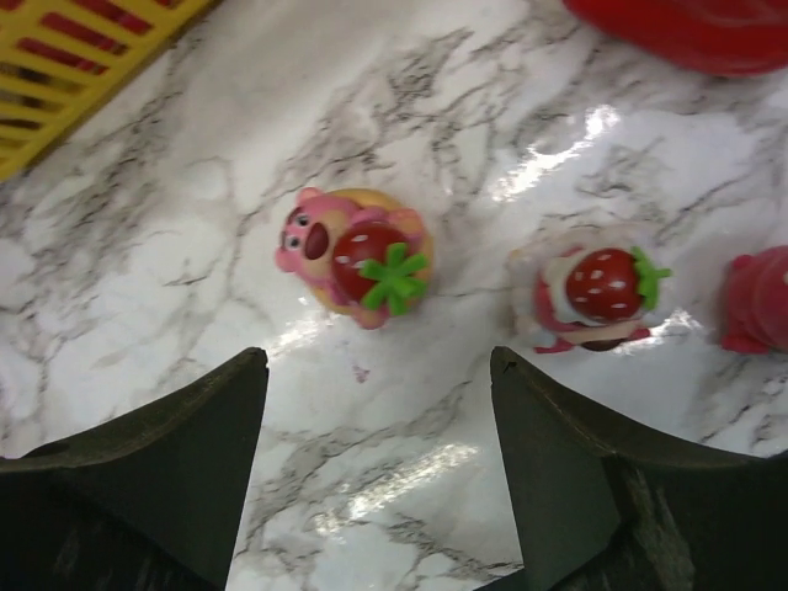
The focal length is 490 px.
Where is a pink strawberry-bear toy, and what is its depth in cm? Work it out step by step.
Location: (337, 237)
Edge pixels: (326, 307), (387, 196)
Apparent span = sqrt((387 - 326)^2 + (307 - 196)^2) = 127 px
Real span ≈ 5.0 cm
Depth = focal length * real span / apparent span = 490 * 5.0 / 127 = 19.3 cm
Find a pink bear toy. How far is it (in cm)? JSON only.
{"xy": [756, 286], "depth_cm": 15.4}
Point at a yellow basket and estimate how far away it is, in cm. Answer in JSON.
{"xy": [69, 52], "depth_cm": 19.8}
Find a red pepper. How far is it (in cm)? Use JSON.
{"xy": [720, 37], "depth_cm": 15.0}
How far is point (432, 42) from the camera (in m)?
0.202
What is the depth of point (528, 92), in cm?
19.5
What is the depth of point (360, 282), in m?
0.159
